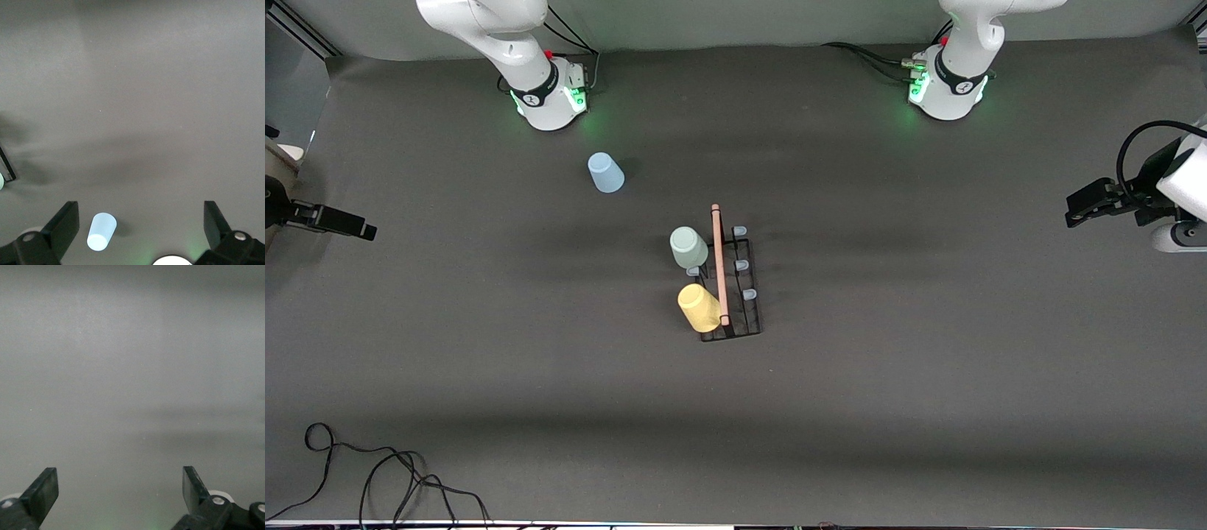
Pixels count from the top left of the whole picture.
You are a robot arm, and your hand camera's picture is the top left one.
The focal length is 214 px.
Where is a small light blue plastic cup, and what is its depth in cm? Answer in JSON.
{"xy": [101, 232], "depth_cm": 59.2}
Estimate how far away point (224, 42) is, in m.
0.51
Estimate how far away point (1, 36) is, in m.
0.52
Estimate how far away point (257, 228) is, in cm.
65.9
